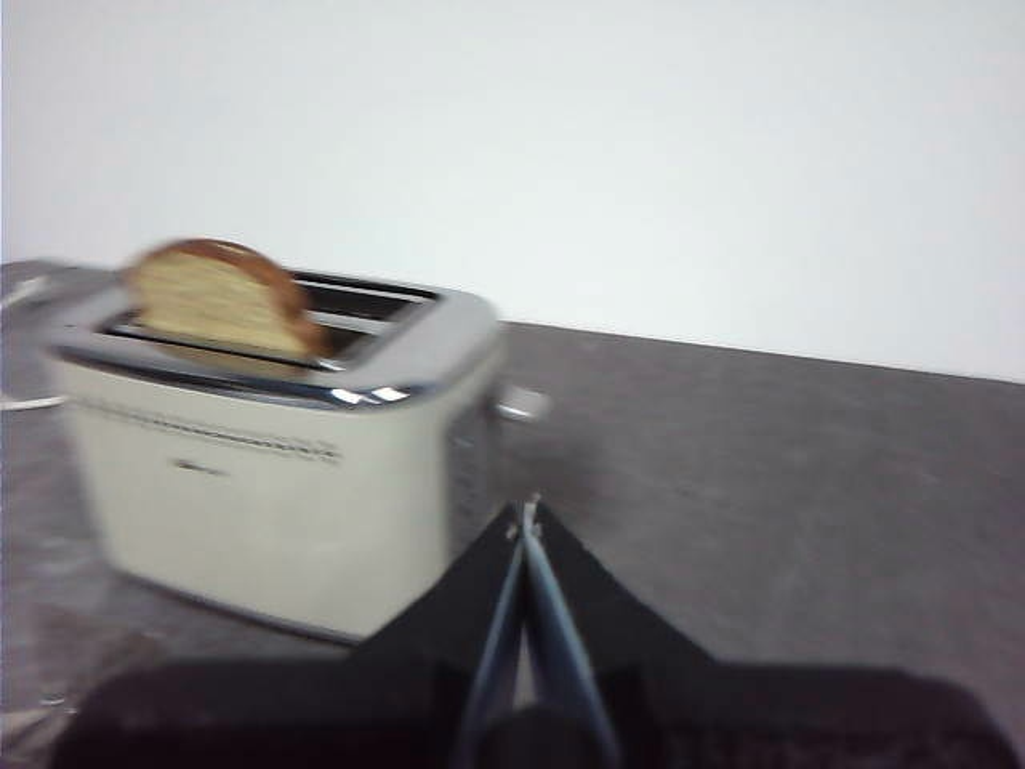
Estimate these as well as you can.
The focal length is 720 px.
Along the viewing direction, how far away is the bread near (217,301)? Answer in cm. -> 38.2
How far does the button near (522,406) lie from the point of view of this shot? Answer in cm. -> 43.1
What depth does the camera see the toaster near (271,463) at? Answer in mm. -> 375
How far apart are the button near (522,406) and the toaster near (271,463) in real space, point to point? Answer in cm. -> 14.4
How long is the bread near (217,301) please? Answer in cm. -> 10.4
